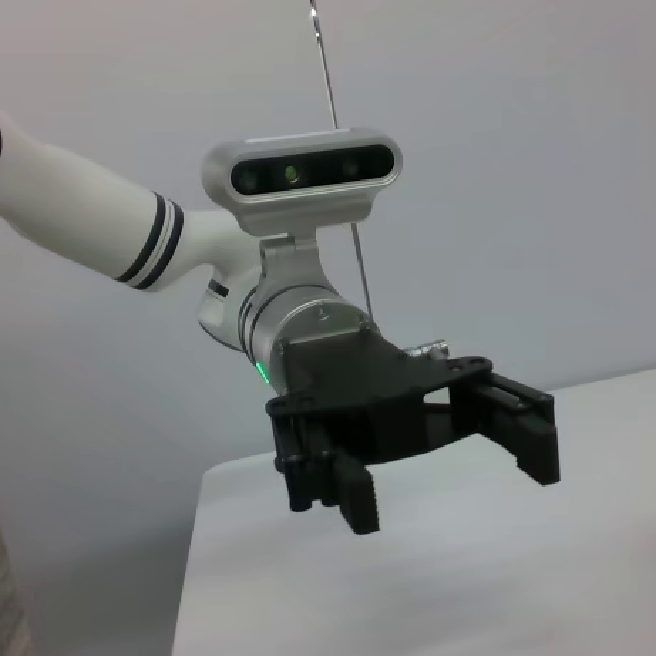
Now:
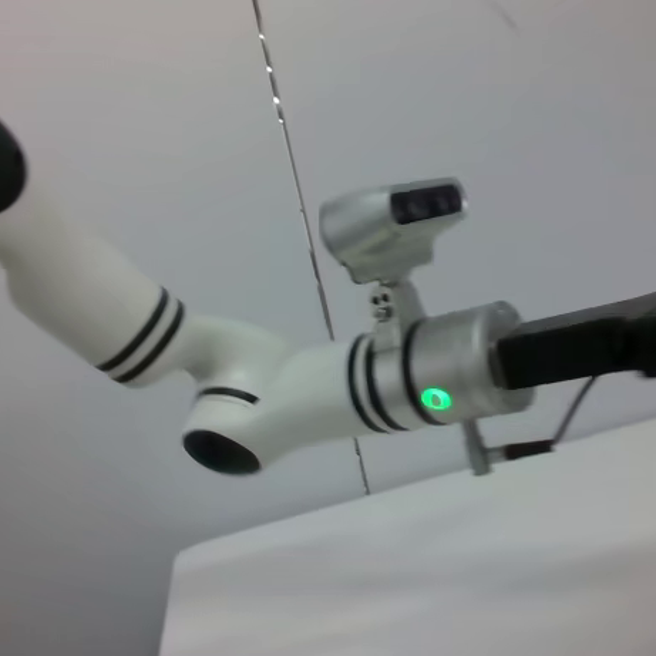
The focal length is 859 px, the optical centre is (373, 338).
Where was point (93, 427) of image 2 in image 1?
[126, 341]
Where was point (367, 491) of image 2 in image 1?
hidden
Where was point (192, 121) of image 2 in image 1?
[227, 35]
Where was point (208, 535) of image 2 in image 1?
[236, 448]
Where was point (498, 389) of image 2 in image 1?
moved
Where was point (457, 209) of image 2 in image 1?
moved
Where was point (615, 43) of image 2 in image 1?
out of view
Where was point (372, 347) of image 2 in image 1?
moved
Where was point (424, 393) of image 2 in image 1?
moved
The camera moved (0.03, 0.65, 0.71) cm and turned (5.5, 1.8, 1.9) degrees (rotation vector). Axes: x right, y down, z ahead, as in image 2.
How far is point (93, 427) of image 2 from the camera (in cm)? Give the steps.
Same point in image 1: (126, 341)
Lens distortion: small
With the camera's turn undone = (126, 341) rotated by (-5.5, -1.8, -1.9) degrees = (97, 433)
Disparity in y = 433 - 427 = 6 px, too small to triangulate
Depth ≈ 79.8 cm
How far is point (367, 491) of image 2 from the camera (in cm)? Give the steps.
Same point in image 1: hidden, so can't triangulate
Depth ≈ 84.4 cm
